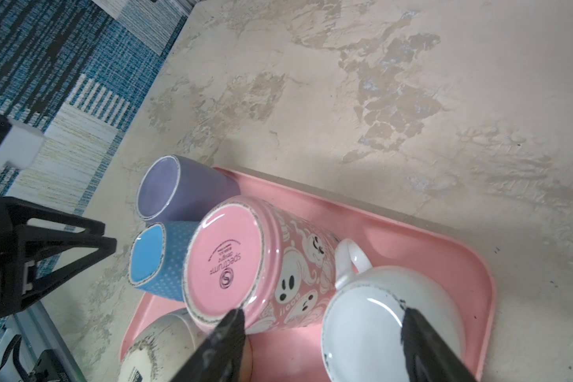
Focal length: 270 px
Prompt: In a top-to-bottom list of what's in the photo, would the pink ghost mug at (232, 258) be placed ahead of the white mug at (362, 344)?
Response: yes

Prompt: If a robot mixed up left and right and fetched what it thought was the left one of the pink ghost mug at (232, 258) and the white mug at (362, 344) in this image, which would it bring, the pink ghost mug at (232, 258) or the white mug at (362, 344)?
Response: the white mug

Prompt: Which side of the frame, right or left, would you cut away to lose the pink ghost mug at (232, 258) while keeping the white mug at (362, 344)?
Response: left

